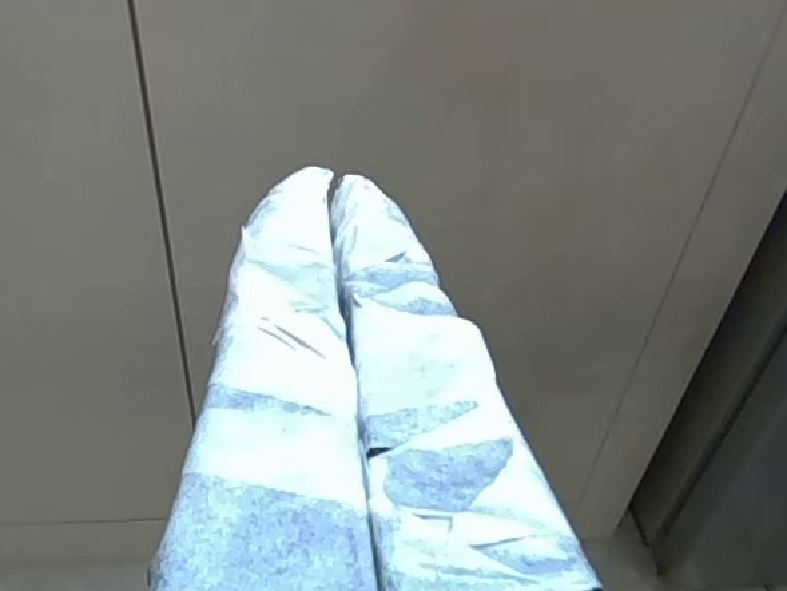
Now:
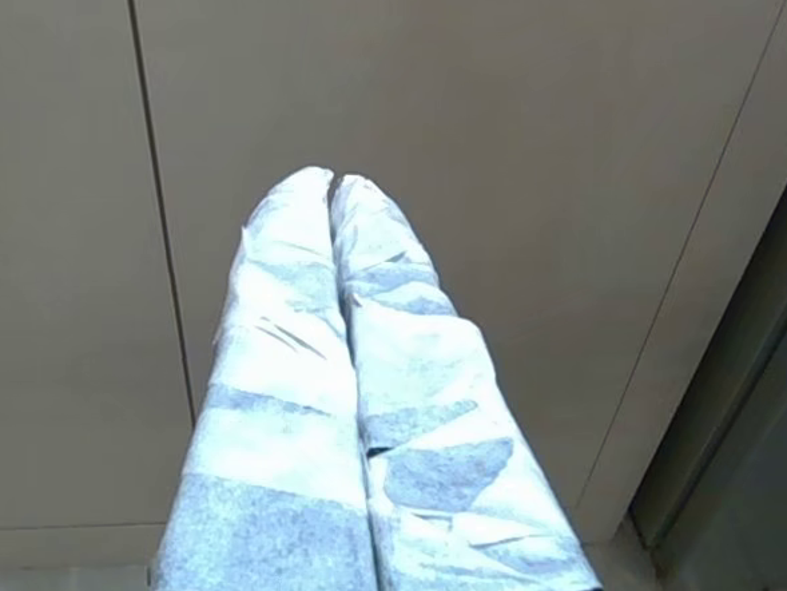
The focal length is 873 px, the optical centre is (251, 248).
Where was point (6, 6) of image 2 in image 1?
[4, 0]
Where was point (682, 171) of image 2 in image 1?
[685, 168]
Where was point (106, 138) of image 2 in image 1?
[105, 134]
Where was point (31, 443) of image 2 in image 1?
[30, 439]
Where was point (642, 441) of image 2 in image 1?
[643, 438]
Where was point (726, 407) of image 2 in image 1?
[727, 404]
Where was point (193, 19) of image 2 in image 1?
[193, 14]
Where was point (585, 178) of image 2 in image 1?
[588, 174]
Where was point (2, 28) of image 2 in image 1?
[0, 23]
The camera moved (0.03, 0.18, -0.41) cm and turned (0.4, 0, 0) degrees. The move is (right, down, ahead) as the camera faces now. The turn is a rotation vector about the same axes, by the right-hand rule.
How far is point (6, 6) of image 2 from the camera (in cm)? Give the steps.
Same point in image 1: (4, 0)
Lens distortion: small
With the camera's turn undone = (4, 0) rotated by (-0.4, 0, 0) degrees = (4, 7)
Shift in x = 4 - 6 = -2 px, too small to triangulate
Depth by eye ≈ 57.2 cm
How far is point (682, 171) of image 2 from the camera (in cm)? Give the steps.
Same point in image 1: (685, 168)
Lens distortion: small
With the camera's turn undone = (685, 168) rotated by (-0.4, 0, 0) degrees = (685, 174)
Shift in x = 685 - 682 = 3 px, too small to triangulate
Depth by eye ≈ 70.4 cm
